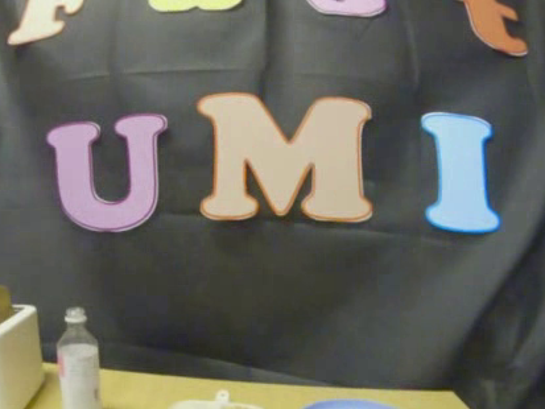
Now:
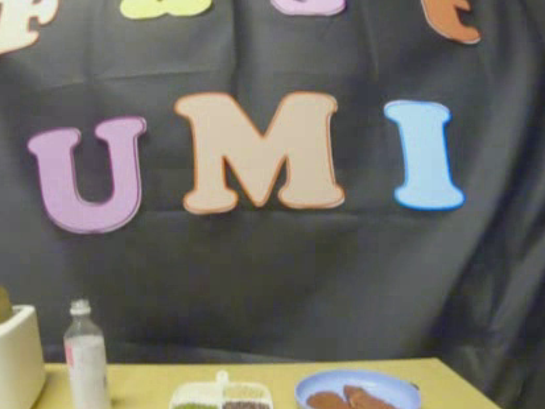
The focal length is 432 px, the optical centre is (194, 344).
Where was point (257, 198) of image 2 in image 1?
[279, 207]
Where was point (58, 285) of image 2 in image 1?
[68, 283]
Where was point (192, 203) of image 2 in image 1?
[209, 208]
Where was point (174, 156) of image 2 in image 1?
[195, 157]
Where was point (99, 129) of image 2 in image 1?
[119, 125]
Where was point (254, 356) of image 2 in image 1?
[264, 373]
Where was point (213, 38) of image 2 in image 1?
[243, 36]
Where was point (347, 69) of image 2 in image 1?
[384, 75]
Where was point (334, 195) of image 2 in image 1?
[361, 209]
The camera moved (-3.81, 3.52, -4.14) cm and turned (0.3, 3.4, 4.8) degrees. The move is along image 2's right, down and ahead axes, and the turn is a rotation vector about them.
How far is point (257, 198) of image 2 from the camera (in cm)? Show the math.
Match in image 1: (279, 207)
Lens distortion: too large to triangulate
Estimated depth ≈ 85.9 cm
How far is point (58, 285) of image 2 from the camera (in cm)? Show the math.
Match in image 1: (68, 283)
Lens distortion: too large to triangulate
Estimated depth ≈ 96.4 cm
